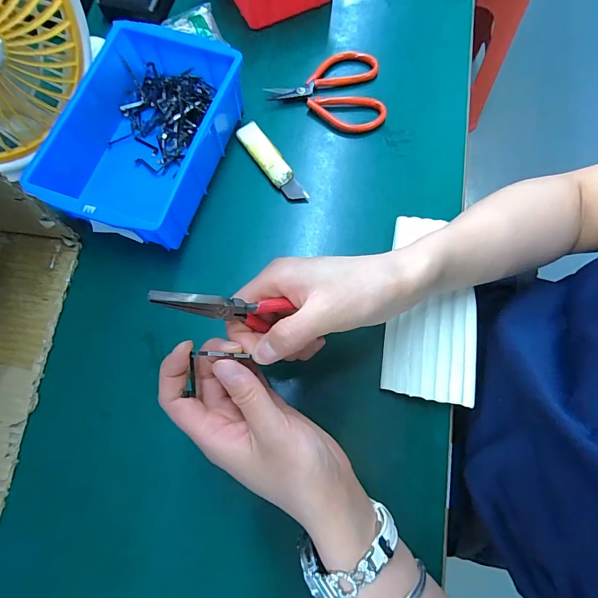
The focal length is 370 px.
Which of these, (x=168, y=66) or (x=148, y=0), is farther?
(x=148, y=0)

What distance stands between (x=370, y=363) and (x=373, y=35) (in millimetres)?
387

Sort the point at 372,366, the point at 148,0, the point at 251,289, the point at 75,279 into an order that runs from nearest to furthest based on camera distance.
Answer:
the point at 251,289 → the point at 372,366 → the point at 75,279 → the point at 148,0

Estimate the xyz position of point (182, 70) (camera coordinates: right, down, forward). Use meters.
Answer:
(-0.122, -0.239, 0.385)

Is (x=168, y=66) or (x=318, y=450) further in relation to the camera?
(x=168, y=66)

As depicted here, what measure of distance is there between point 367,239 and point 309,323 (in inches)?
6.85

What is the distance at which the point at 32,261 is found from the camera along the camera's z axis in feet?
1.176

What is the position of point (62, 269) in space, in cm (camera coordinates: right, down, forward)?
(-22.8, -2.8, 35.5)

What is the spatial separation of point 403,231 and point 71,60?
357 millimetres

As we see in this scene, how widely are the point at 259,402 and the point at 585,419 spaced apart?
18.6 cm

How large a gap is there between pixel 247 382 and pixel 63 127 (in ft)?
0.990

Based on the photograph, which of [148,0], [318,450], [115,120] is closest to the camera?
[318,450]

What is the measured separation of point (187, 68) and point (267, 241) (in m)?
0.199

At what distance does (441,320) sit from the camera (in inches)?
12.79

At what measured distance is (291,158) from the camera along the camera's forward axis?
0.386 metres

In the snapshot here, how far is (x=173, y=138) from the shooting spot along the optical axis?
38.4 centimetres

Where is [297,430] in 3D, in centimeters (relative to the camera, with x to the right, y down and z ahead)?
(-0.1, 7.8, 22.0)

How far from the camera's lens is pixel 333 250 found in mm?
360

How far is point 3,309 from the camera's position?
34.6cm

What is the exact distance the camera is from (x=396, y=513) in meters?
0.294

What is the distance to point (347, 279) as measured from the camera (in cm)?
23.1

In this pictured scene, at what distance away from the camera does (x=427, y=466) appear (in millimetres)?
306

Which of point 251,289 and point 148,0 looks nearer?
point 251,289
